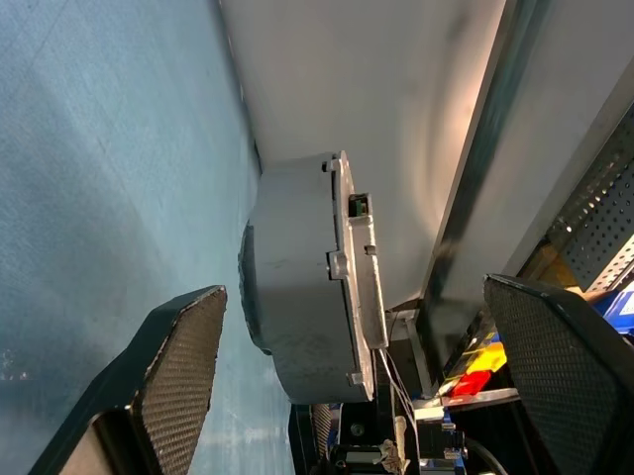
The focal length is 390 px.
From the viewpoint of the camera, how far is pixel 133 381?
64 millimetres

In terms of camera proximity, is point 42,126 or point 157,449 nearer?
point 157,449

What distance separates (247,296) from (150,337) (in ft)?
0.101

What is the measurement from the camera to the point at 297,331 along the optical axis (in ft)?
0.328

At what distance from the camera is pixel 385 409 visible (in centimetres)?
17.3

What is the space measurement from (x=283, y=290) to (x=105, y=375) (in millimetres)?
42

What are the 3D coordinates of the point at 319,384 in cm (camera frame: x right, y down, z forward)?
(0.1, 4.0, 10.8)

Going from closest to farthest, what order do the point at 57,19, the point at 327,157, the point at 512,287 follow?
the point at 512,287 → the point at 327,157 → the point at 57,19

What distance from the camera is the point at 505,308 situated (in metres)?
0.095

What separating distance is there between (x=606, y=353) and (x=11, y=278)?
14.8cm

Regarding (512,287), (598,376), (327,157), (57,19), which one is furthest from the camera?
(57,19)

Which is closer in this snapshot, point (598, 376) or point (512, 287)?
point (598, 376)

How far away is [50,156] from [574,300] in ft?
0.548

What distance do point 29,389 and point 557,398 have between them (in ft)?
0.454

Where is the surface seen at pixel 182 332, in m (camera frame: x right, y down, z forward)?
(-0.027, 0.018, 0.077)

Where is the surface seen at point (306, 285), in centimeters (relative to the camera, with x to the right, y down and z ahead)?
(-0.3, 1.1, 9.6)

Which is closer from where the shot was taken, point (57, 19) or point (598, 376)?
point (598, 376)

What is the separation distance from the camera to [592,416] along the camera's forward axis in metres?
0.065

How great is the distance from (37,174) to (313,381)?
0.116m

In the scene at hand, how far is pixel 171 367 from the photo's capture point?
7.1 cm

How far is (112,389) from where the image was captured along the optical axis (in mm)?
63

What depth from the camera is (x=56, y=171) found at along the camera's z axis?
0.471ft

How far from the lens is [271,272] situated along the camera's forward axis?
9.7 cm
